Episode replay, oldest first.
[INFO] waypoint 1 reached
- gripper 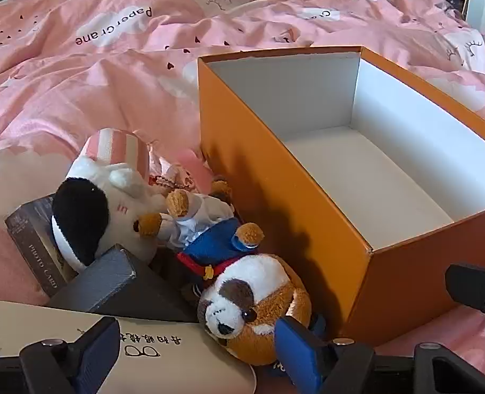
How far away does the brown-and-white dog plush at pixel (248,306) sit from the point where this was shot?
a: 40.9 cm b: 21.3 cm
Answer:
b
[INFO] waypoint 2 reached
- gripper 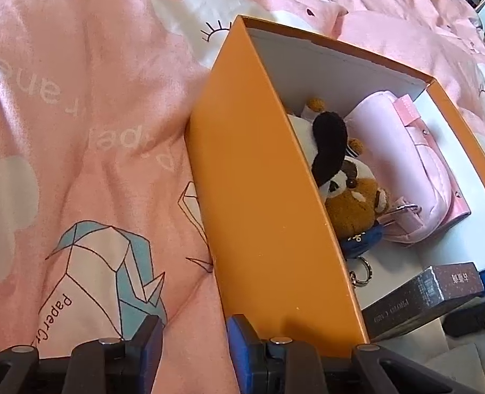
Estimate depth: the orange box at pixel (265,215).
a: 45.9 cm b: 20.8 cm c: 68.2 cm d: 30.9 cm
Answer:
b
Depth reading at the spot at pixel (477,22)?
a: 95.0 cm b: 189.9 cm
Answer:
a
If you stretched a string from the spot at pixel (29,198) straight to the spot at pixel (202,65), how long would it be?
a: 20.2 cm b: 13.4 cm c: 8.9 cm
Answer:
a
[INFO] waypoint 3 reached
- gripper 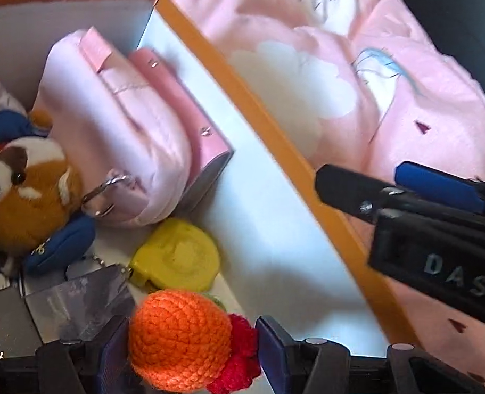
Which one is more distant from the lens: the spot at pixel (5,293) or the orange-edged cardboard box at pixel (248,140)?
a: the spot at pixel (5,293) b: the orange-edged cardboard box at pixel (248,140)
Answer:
b
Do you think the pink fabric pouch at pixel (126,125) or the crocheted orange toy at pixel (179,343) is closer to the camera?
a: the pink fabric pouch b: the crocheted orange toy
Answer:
b
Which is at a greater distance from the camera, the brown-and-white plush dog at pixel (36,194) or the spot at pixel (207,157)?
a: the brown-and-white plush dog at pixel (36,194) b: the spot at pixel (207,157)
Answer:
b
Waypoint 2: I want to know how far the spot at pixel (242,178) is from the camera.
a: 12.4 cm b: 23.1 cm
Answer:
b
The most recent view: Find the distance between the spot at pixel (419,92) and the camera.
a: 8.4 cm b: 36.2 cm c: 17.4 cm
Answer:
b
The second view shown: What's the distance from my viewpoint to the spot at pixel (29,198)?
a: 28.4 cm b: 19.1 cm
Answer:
b
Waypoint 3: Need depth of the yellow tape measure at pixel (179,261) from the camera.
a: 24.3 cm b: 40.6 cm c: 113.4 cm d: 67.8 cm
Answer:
a
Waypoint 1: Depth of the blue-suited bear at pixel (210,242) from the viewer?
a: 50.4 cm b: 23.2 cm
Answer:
b
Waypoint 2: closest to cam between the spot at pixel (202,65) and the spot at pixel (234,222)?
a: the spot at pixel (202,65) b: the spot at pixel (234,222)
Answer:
b
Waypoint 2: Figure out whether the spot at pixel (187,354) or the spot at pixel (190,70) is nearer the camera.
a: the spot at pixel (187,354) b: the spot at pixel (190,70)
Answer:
a
